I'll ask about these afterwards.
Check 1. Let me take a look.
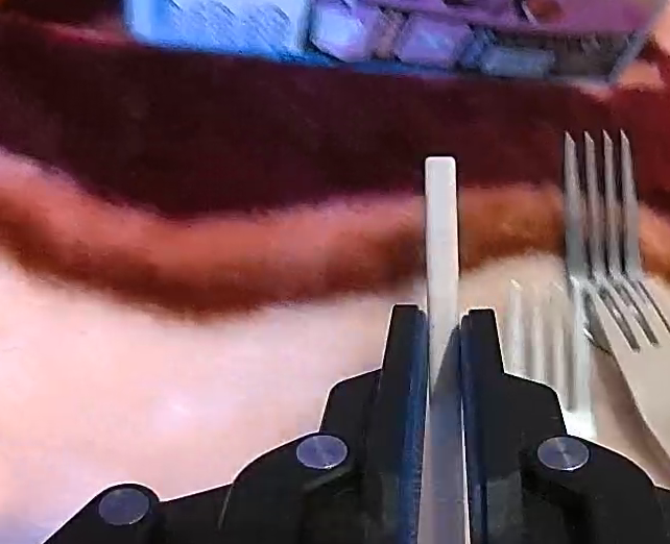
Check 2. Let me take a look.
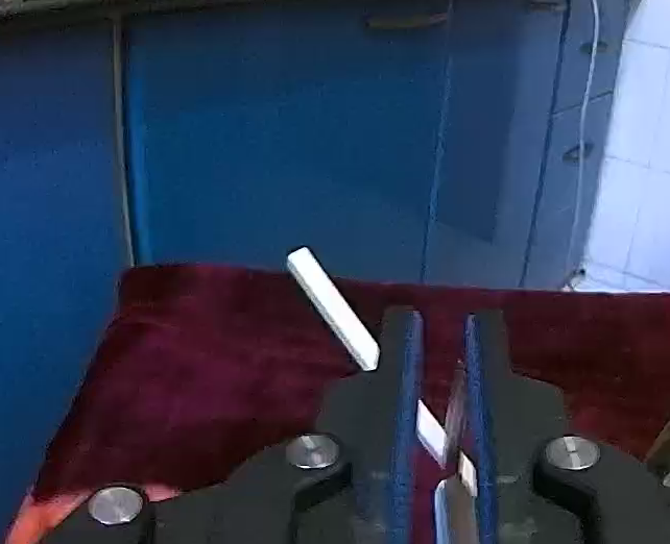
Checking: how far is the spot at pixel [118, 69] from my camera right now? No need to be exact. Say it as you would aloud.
nineteen inches
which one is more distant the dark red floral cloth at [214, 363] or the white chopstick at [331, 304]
the dark red floral cloth
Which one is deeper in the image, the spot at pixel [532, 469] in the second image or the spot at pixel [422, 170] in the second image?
the spot at pixel [422, 170] in the second image
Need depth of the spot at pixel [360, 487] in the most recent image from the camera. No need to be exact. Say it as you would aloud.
three inches
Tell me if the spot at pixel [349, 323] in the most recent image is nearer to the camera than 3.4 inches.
no
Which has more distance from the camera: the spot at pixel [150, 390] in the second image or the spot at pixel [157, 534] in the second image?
the spot at pixel [150, 390] in the second image
